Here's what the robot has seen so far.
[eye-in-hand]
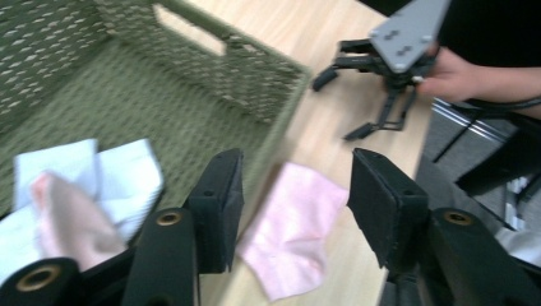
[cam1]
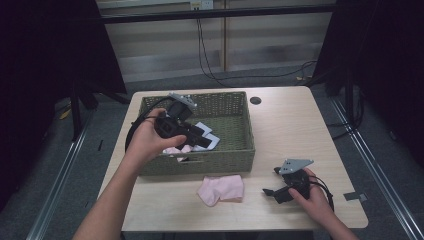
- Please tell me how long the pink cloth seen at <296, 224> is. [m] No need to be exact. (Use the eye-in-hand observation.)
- 0.14 m
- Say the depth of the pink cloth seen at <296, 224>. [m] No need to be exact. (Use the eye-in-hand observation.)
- 0.31 m
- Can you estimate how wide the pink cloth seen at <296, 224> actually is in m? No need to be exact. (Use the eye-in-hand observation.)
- 0.09 m
